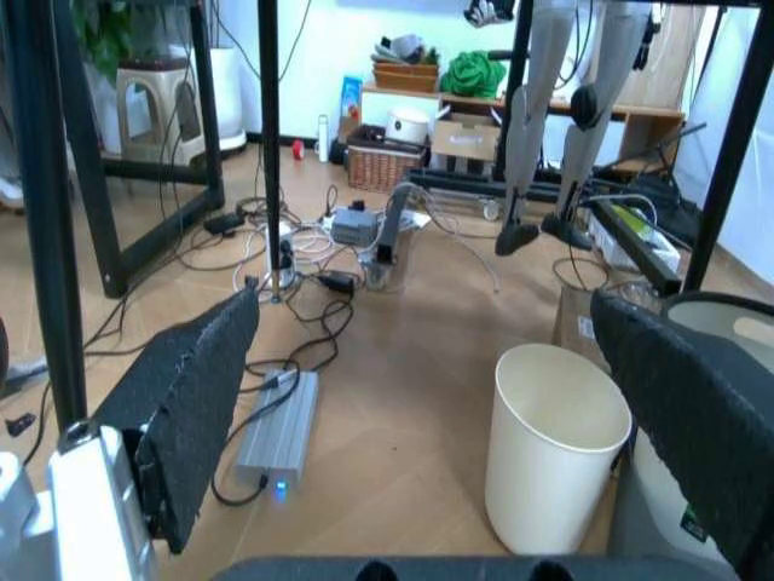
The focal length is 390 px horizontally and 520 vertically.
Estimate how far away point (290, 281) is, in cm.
142.5
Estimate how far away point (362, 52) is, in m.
2.593
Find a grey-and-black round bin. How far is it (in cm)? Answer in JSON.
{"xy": [726, 322], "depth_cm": 58.5}
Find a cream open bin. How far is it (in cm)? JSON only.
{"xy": [549, 453], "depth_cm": 61.1}
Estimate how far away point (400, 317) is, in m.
1.330
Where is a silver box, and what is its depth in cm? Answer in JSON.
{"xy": [278, 424], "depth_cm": 89.6}
